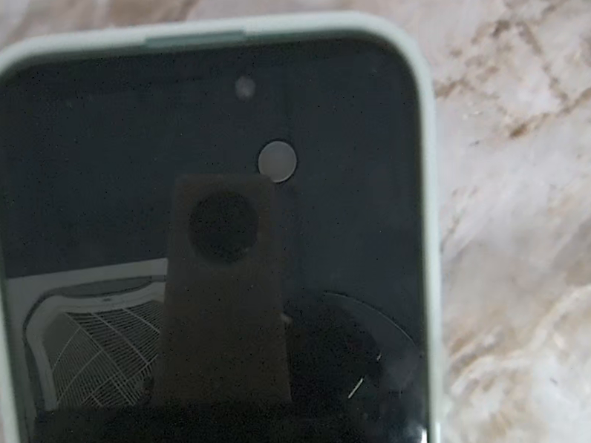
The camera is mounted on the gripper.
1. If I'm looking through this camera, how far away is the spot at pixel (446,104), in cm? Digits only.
10.5
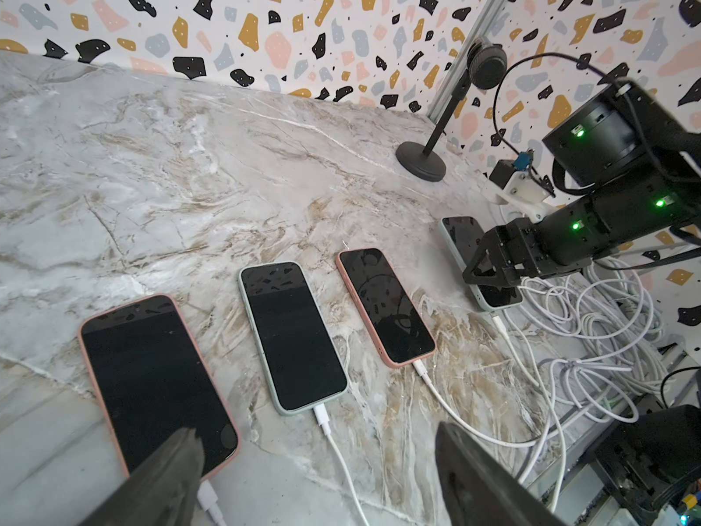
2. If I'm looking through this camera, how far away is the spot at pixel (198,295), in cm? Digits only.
26.8
